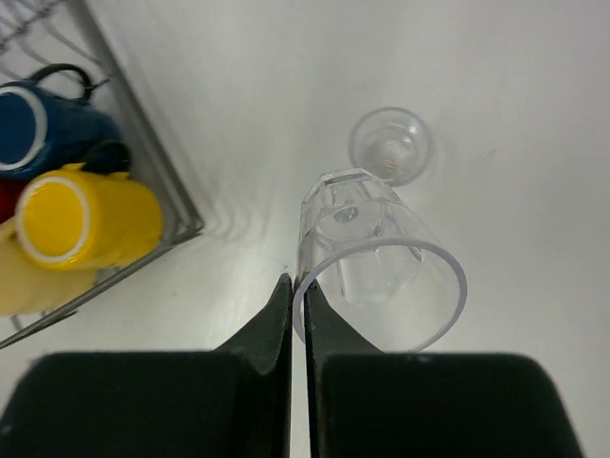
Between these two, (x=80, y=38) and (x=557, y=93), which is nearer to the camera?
(x=557, y=93)

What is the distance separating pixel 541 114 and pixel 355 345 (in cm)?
35.3

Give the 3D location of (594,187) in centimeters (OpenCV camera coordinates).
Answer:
(25.9, -3.7, 32.7)

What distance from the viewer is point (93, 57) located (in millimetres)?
404

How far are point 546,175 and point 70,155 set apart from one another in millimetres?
424

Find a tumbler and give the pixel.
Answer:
[372, 258]

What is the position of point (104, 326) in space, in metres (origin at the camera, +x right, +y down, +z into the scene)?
(-0.219, 0.107, 0.407)

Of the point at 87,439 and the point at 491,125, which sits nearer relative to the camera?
the point at 87,439

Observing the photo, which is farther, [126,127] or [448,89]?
[126,127]

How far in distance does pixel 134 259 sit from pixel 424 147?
0.979 feet

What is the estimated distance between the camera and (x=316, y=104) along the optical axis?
371 mm

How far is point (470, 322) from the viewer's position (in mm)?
343

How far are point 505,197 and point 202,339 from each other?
0.328 metres

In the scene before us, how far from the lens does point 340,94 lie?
0.367 metres

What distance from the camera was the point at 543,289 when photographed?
1.092 ft

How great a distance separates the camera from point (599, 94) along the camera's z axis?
0.328m

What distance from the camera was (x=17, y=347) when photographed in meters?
0.426

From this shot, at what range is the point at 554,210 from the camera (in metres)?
0.332
